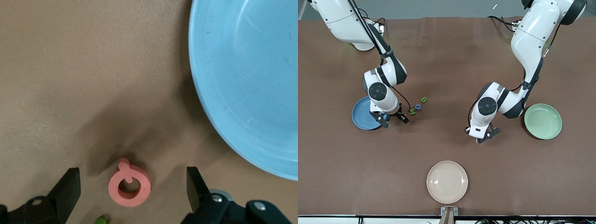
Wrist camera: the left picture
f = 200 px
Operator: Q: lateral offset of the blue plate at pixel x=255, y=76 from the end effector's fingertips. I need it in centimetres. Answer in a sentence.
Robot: The lateral move that lines the hand up with the blue plate at pixel x=255, y=76 is 9.2 cm to the right.
